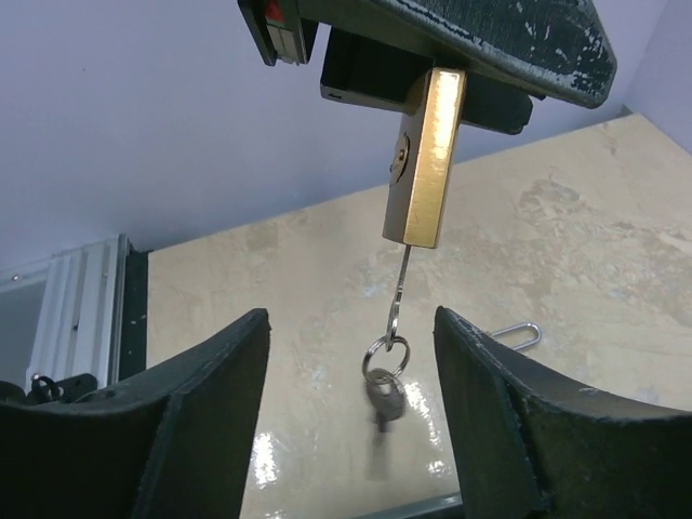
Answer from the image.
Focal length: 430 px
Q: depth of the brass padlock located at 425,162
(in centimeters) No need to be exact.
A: 11 centimetres.
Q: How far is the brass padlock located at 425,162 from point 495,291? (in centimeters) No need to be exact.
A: 38 centimetres.
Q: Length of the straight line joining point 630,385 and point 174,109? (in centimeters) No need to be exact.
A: 53 centimetres.
